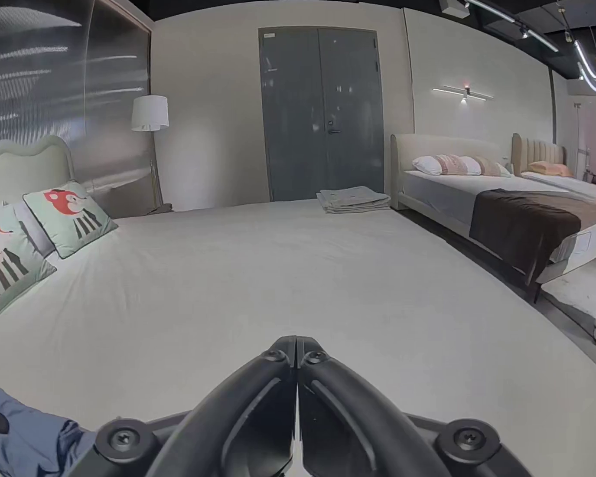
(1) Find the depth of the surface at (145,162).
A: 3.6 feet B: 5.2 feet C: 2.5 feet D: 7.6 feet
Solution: D
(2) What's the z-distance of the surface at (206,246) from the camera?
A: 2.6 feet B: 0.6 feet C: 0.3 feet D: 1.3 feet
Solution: A
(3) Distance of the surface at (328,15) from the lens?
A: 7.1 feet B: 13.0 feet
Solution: A
